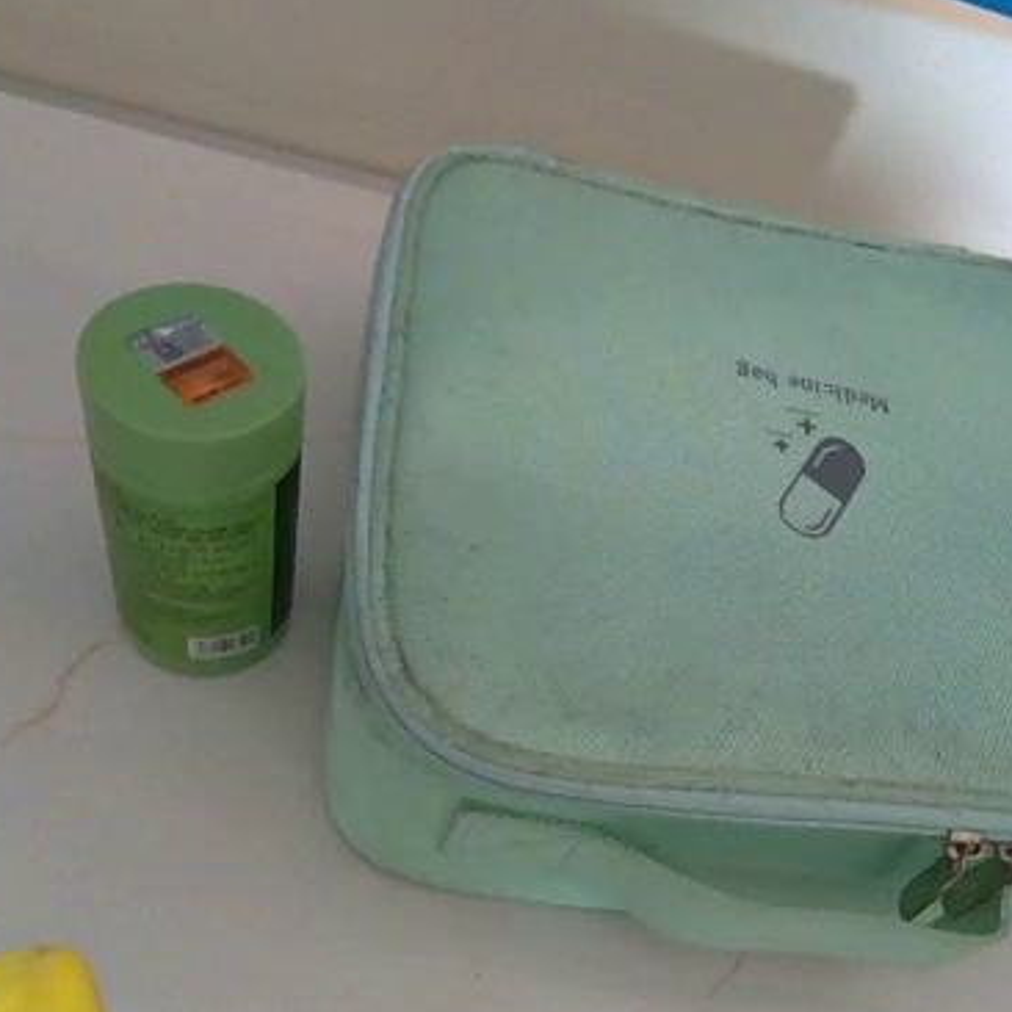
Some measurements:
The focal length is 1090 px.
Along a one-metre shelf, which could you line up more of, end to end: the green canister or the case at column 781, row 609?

The green canister

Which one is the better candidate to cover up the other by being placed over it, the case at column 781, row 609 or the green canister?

The case

